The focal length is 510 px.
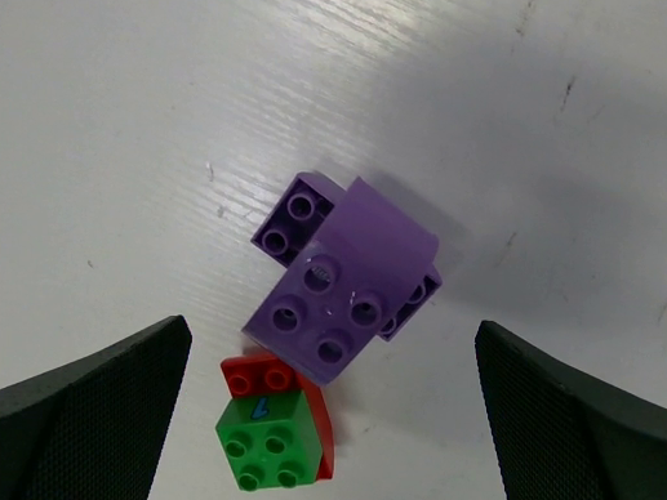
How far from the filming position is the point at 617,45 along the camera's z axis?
0.159m

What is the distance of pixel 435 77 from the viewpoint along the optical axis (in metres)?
0.171

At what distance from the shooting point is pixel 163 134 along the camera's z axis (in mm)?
194

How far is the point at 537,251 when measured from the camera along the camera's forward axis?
184 mm

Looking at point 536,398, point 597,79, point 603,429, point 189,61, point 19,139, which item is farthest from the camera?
point 19,139

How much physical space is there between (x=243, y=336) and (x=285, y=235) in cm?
6.3

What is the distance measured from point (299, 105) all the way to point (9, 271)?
0.498 ft

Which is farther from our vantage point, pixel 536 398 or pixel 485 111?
pixel 485 111

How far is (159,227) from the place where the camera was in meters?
0.207

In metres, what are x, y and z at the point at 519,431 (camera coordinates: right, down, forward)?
(0.041, 0.040, 0.109)

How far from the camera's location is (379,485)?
232 mm

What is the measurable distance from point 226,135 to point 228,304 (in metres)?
0.069

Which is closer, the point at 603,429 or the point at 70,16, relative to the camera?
the point at 603,429

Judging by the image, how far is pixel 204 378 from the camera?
22.8cm

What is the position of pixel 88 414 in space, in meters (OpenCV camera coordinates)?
(-0.046, 0.031, 0.095)

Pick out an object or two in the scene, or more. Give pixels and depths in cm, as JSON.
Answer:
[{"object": "loose purple brick", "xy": [346, 276], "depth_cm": 13.9}]

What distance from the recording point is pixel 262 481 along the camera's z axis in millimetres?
193

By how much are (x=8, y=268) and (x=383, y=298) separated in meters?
0.180
